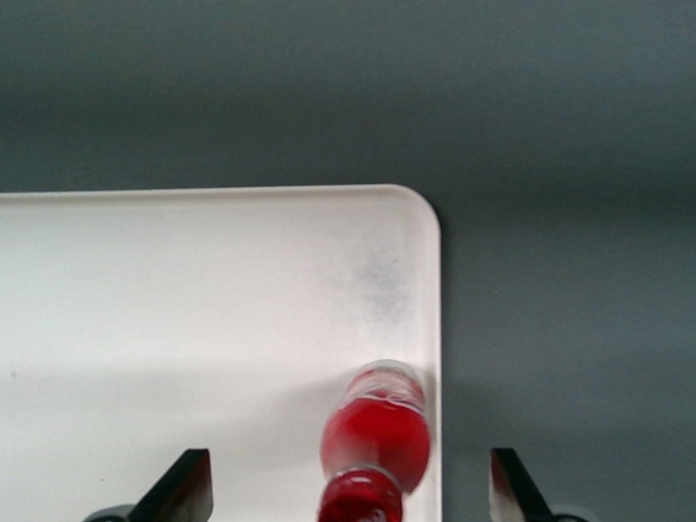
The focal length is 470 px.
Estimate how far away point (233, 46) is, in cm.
32.3
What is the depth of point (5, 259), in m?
0.327
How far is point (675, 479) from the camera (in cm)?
31.8
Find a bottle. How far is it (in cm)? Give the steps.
Pixel: (376, 435)
Opposite edges: (322, 463), (425, 468)
Size in the image = √((425 − 322)² + (468 − 463)²) = 103 px
Physical size ≈ 4.8 cm
Depth = focal length × physical size ÷ size in the image = 470 × 4.8 ÷ 103 = 21.9 cm
